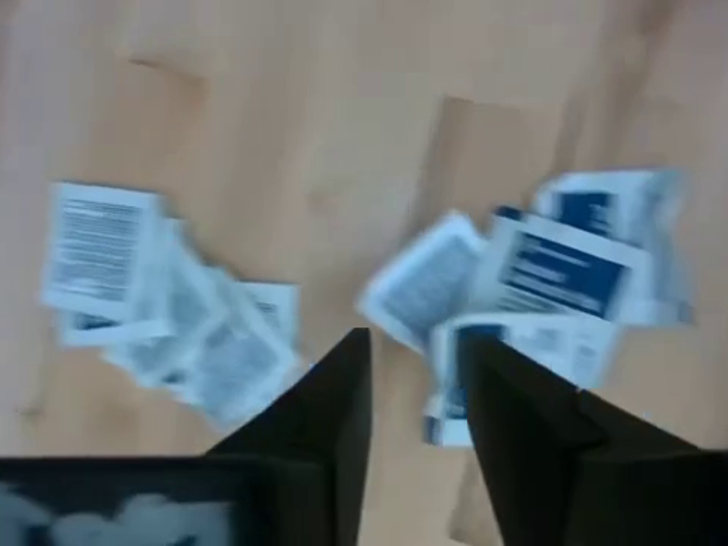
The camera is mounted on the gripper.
Along the camera's depth axis, how much farther is point [584, 129] than point [599, 426]? Use meters. Roughly is fine. Just the number.

0.10

Along the camera's depth axis, how much farther is point [200, 263] than point [581, 220]? Use meters. Roughly is fine. Just the number.

0.03

Judging from the image, how far is point [599, 426] from point [41, 131]? Use meters. Roughly is fine. Just the number.

0.23

Along the viewing direction, how far away is point [229, 150]? Use meters. Roughly is fine. Just the number.

0.19

Point [246, 308] — depth? Use meters. Roughly is fine. Just the number.

0.19

What's the straight distance from point [581, 220] over to point [229, 150]? Use meters. Roughly is fine. Just the number.

0.13

How much distance separates the camera from point [41, 131]? Use meters. Roughly is fine. Just the number.

0.20

